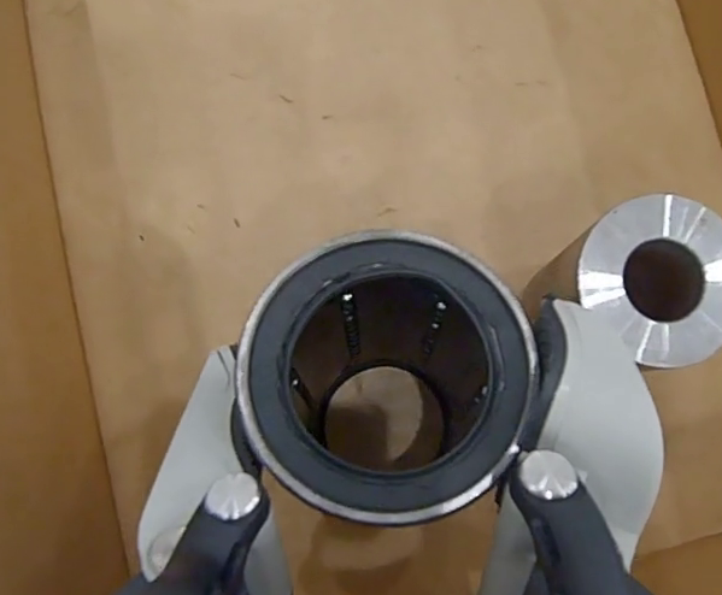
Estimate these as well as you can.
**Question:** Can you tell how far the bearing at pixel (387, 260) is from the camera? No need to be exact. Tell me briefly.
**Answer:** The distance between the lens and the bearing at pixel (387, 260) is 11 cm.

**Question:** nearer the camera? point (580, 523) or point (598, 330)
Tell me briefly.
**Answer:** Point (580, 523) and point (598, 330) differ in depth, and the closer of them is point (580, 523).

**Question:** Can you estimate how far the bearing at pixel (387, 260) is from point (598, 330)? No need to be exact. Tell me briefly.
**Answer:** The Euclidean distance from point (598, 330) to the bearing at pixel (387, 260) measures 4 cm.

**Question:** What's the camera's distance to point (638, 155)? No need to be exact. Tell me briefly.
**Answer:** Point (638, 155) sits 17 cm from the camera.

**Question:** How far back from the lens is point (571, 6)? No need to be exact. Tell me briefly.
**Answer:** From where the picture was taken, point (571, 6) is about 18 cm away.

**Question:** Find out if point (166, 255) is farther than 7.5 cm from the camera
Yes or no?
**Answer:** yes

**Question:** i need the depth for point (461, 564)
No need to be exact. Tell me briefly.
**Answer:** The camera is separated from point (461, 564) by 15 cm.

